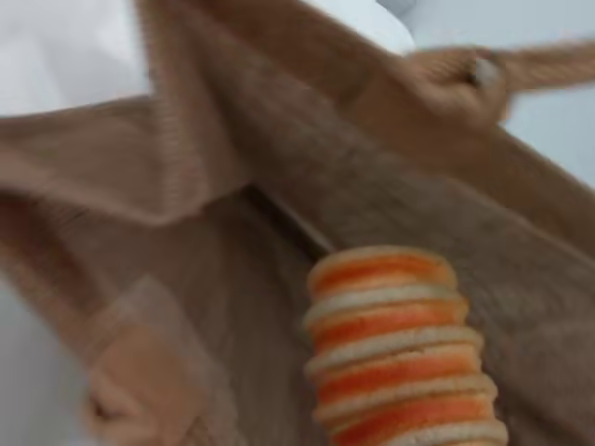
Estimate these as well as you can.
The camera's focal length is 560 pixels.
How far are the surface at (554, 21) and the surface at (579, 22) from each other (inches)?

approximately 1 inch

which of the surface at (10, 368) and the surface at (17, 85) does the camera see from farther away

the surface at (17, 85)

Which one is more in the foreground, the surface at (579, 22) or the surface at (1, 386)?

the surface at (1, 386)

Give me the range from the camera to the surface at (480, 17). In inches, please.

approximately 25 inches

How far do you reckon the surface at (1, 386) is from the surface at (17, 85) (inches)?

approximately 6 inches

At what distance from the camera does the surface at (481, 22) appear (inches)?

approximately 25 inches

